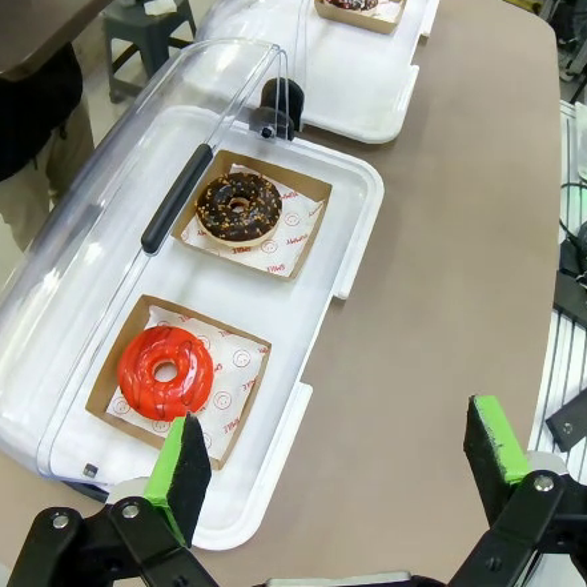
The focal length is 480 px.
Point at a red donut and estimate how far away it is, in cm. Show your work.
Pixel: (157, 399)
Edge pixels: (165, 326), (165, 421)
Size in the image = 421 - 326 = 95 px
Physical size ≈ 9.0 cm
Distance = focal length · physical size / size in the image = 480 · 9.0 / 95 = 45.5 cm
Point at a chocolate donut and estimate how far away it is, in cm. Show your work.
Pixel: (237, 208)
Edge pixels: (197, 209), (281, 209)
Size in the image = 281 - 197 = 84 px
Physical size ≈ 9.1 cm
Distance = focal length · physical size / size in the image = 480 · 9.1 / 84 = 52.0 cm
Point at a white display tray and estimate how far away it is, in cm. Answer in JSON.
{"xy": [356, 75], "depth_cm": 68.7}
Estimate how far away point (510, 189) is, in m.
0.670
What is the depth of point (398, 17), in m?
0.725
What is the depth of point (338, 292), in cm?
51.5
